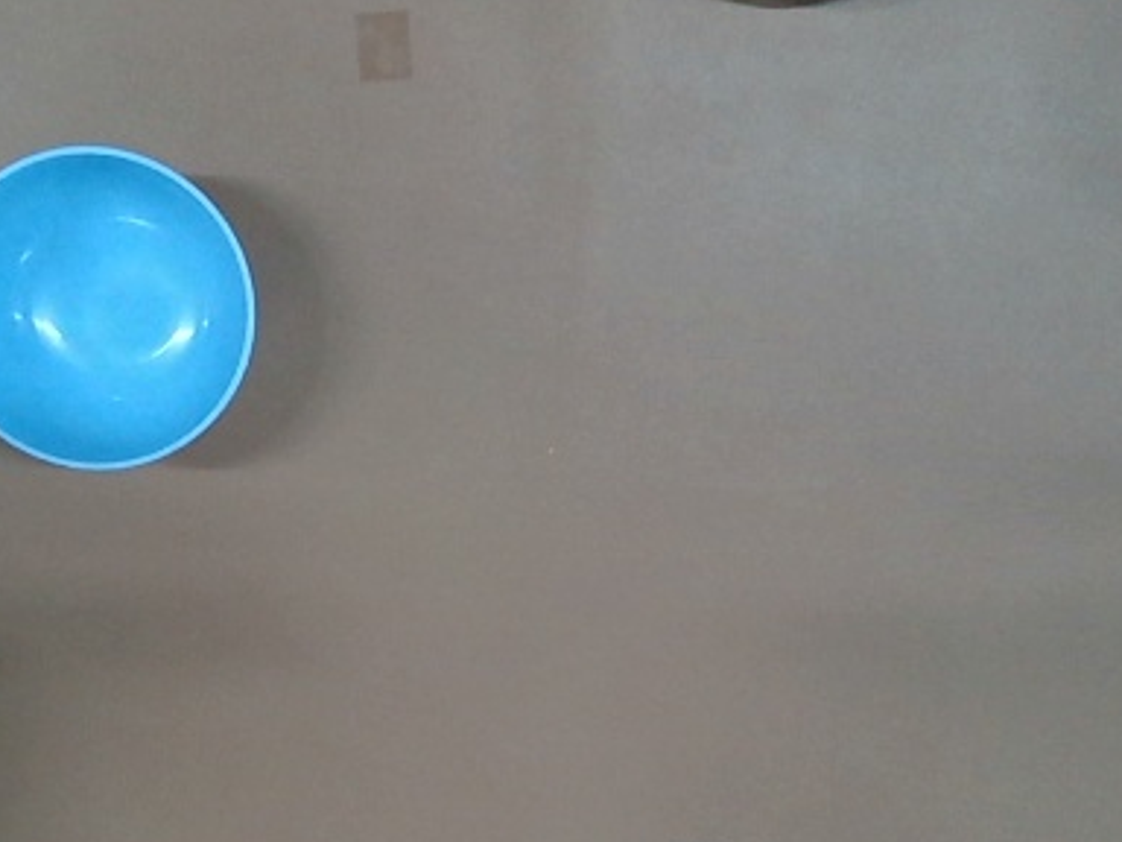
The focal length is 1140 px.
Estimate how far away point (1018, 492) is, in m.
0.553
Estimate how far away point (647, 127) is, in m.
0.520
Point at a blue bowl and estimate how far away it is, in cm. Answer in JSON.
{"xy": [92, 276], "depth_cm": 51.8}
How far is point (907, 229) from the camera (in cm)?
53.1
